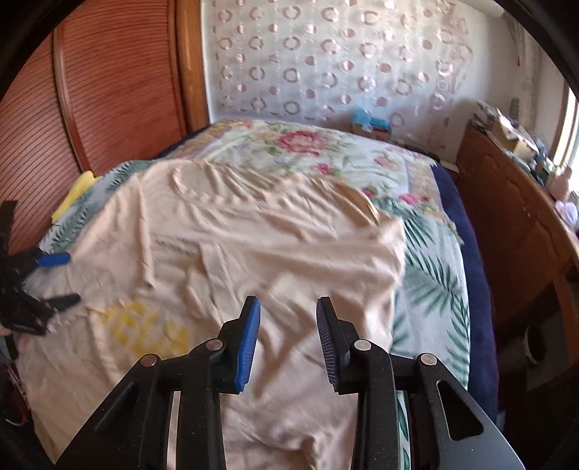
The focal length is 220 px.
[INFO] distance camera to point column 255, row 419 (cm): 12
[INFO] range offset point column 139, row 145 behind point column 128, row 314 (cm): 66
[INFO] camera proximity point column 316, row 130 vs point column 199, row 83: point column 316, row 130
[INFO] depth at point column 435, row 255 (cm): 22
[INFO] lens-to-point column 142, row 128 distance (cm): 81
